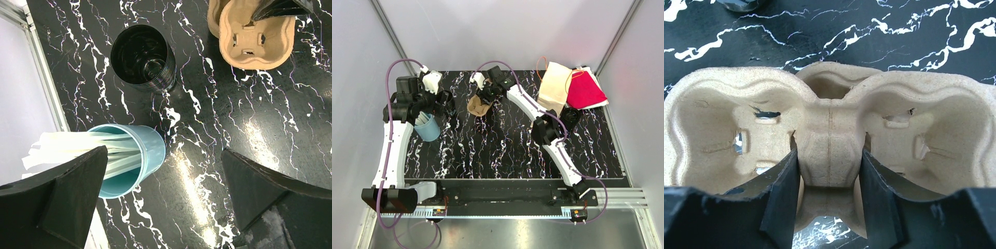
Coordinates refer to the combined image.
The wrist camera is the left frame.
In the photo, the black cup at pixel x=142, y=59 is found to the left of the gripper.
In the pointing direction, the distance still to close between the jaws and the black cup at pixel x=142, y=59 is 9.8 in.
